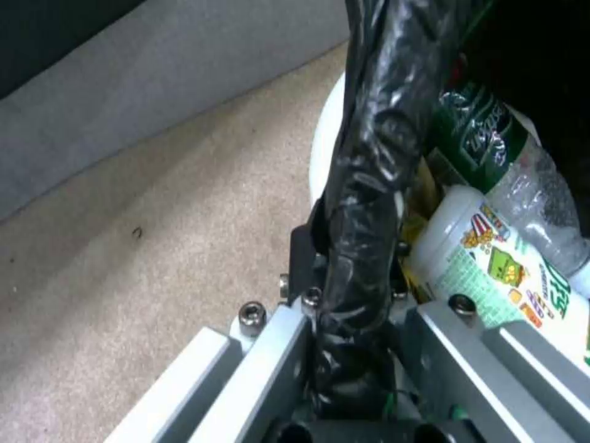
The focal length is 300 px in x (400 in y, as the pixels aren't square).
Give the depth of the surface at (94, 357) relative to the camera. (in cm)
38.4 cm.

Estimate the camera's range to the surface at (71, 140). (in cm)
46.2 cm or so.

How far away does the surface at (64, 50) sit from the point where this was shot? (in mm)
I'd estimate 320 mm.

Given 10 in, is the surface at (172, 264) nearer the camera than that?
no

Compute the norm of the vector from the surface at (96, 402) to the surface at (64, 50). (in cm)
approx 30.7 cm

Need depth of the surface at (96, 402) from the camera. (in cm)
Looks like 36.1 cm.

